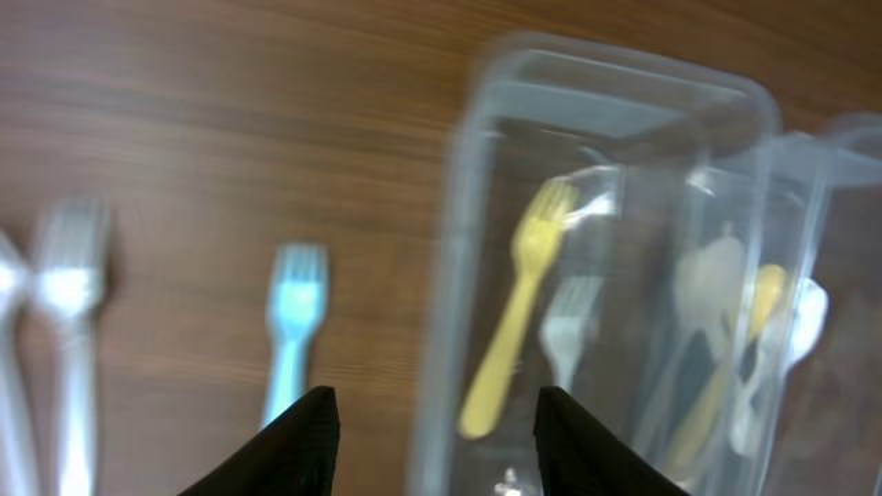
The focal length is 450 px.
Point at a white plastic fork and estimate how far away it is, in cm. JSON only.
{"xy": [565, 335], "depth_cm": 28.2}
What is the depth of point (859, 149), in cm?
31.1
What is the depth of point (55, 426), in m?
0.235
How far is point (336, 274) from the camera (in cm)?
25.4
